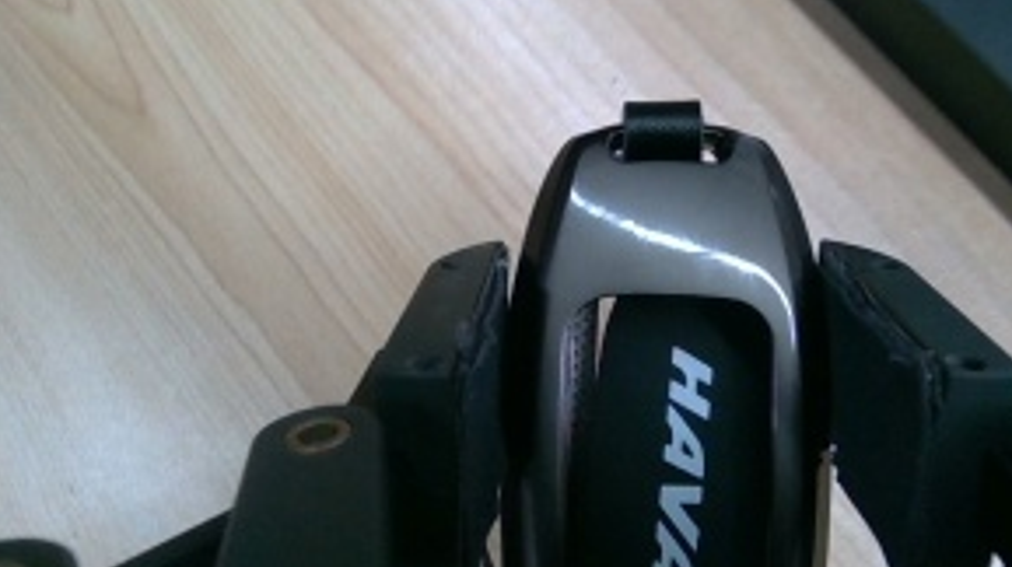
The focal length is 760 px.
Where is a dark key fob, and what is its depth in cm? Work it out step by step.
Position in the image: (663, 505)
Endpoints: (509, 388), (817, 388)
Apparent size = 817 - 509 = 308 px
Physical size ≈ 3.3 cm
Depth = focal length * physical size / apparent size = 760 * 3.3 / 308 = 8.1 cm
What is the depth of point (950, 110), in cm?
20.1
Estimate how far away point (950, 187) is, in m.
0.20
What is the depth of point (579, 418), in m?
0.08
